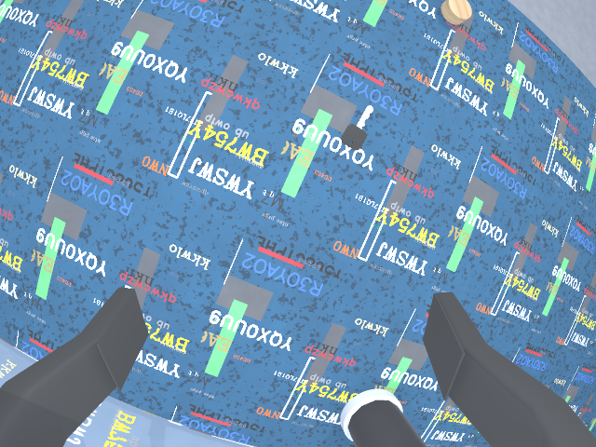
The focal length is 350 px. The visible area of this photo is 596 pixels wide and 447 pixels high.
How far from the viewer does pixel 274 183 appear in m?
0.396

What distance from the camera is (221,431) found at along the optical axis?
0.417 m

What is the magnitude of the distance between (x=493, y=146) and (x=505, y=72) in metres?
0.125

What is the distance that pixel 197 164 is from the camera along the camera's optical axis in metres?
0.380

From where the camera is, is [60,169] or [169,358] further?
[169,358]

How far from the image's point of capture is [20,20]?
314 mm

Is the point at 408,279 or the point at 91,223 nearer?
the point at 91,223

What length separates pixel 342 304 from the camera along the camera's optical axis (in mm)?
424

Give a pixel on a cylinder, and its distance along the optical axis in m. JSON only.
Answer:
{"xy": [456, 10], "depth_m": 0.387}

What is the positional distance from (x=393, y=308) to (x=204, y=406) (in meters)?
0.282

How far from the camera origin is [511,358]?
1.602ft

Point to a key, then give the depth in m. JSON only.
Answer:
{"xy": [357, 131], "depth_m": 0.402}

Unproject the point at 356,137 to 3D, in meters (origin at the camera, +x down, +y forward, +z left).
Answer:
(-0.102, 0.402, -0.068)

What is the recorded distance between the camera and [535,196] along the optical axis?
461mm

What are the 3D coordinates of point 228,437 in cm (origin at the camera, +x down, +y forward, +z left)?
(29.6, 42.0, 9.9)

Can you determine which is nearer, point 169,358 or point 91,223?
point 91,223

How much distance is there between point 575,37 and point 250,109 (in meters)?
2.187

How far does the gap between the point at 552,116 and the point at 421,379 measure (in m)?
0.473

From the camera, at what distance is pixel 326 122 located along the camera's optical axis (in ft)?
1.306
